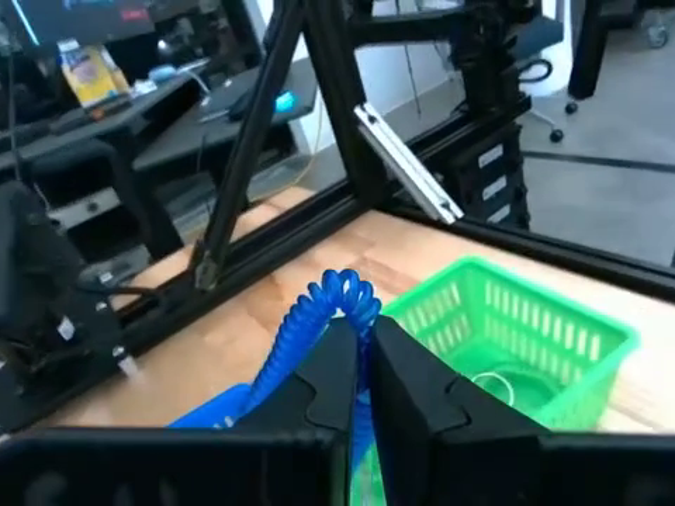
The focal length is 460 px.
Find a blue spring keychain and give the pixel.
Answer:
(314,322)

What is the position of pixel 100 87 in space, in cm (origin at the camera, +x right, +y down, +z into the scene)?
(-59.3, -41.3, 111.1)

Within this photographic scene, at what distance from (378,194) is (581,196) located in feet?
5.495

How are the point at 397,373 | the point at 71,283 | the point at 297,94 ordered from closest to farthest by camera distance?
the point at 397,373 < the point at 71,283 < the point at 297,94

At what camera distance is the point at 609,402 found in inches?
9.66

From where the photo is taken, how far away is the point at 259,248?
18.95 inches

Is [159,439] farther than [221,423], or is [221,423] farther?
[221,423]

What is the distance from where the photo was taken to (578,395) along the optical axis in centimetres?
19.1

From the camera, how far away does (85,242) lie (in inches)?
9.62

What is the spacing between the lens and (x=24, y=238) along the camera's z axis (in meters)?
0.206

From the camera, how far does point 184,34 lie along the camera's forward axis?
3.013 meters

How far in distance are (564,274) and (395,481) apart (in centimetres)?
30.8

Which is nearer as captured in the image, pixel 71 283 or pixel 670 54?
pixel 71 283

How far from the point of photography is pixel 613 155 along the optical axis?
208.8 centimetres

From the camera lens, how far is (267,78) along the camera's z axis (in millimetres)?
409

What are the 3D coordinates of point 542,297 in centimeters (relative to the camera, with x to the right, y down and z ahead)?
(10.9, 2.4, 24.7)

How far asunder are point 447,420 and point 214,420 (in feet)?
0.711

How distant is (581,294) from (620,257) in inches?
1.71
